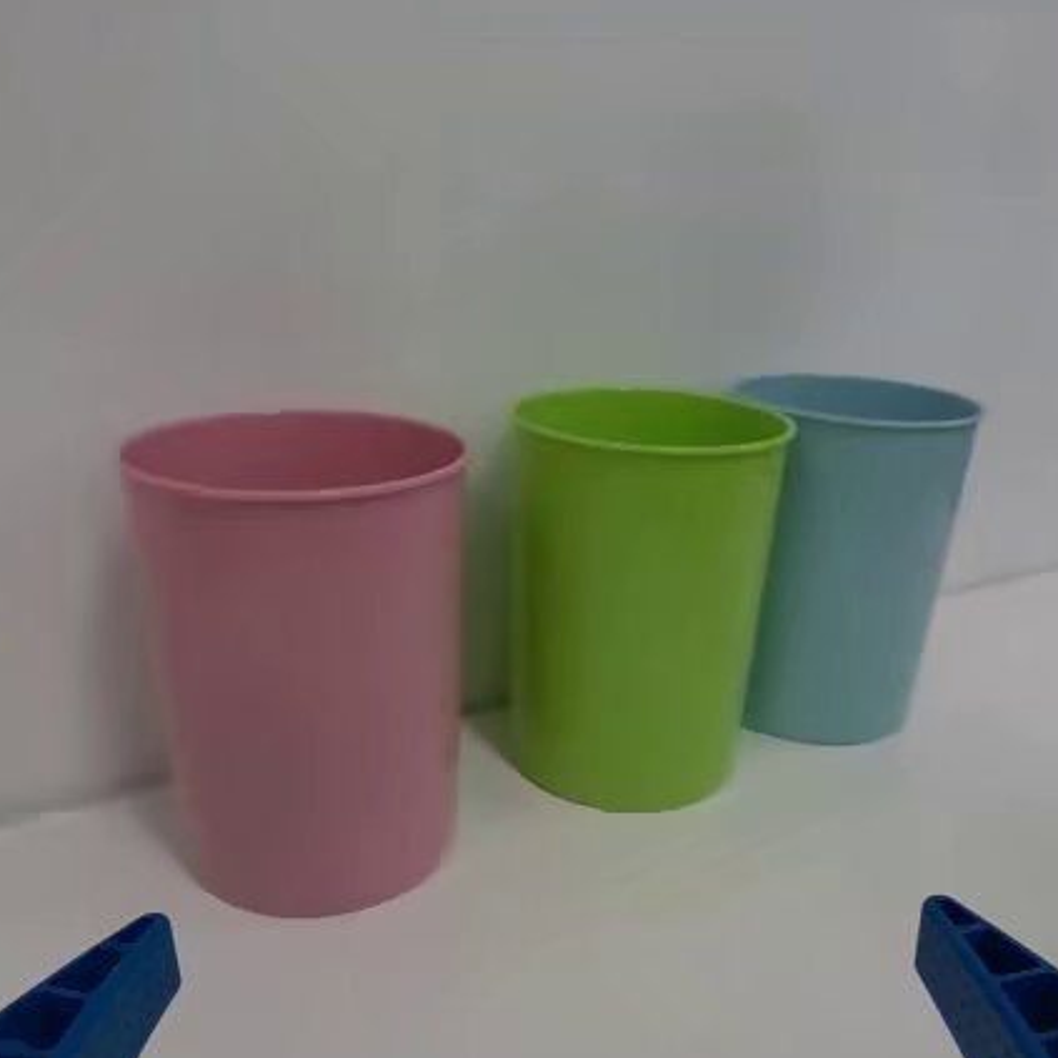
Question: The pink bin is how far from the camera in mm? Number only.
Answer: 436

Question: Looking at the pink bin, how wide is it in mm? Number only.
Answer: 146

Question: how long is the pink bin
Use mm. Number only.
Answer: 268

